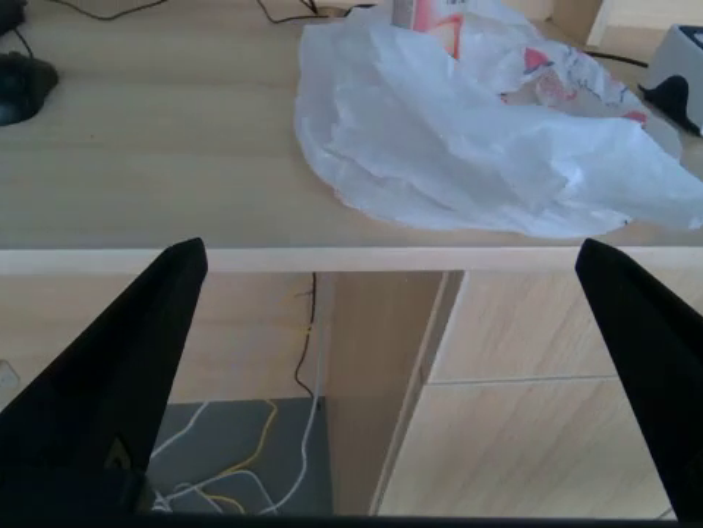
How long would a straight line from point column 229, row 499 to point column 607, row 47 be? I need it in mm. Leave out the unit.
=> 1036
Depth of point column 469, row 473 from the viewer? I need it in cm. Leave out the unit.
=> 52
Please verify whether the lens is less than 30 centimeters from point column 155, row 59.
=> No.
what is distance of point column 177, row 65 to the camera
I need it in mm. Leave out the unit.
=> 448
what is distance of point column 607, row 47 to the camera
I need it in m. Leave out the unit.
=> 0.63
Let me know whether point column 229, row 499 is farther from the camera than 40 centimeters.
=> Yes.
